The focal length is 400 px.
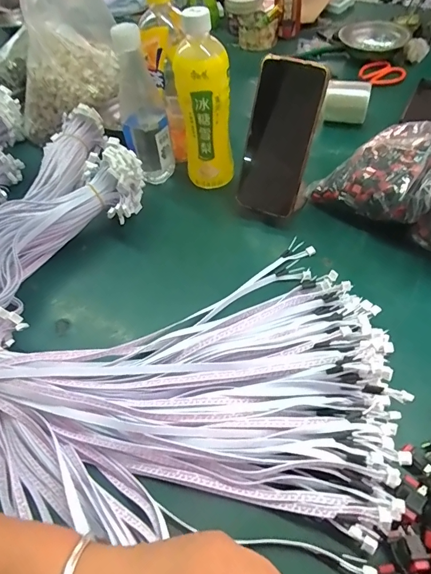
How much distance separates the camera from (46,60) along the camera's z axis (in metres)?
0.570

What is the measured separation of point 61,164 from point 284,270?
13.78 inches

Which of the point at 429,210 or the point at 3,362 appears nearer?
the point at 3,362

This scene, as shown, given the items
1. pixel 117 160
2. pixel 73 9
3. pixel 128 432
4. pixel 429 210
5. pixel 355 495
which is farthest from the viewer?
pixel 73 9

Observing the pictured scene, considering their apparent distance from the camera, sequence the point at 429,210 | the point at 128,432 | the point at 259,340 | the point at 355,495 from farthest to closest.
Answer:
the point at 429,210
the point at 259,340
the point at 128,432
the point at 355,495

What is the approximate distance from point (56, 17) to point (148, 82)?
20.0cm

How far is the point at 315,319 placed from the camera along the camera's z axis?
38.7 centimetres

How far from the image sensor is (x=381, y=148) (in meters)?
0.481

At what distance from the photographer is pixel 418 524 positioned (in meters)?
0.275

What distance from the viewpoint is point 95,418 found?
322 mm

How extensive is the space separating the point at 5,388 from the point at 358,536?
292 millimetres

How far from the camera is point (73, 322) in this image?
0.424 metres

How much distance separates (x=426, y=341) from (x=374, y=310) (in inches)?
2.26

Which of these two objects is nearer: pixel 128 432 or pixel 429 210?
pixel 128 432

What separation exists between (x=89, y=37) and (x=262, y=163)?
1.201 ft

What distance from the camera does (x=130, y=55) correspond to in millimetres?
476

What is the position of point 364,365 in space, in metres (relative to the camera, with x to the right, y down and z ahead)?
(0.123, 0.065, 0.330)

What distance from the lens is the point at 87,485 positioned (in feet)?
1.020

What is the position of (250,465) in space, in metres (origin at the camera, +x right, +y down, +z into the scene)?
(0.027, 0.135, 0.302)

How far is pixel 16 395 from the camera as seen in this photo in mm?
332

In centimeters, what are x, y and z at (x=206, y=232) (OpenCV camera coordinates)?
(-1.2, -7.1, 52.0)

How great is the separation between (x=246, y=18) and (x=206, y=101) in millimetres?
493

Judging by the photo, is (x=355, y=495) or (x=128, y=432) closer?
(x=355, y=495)
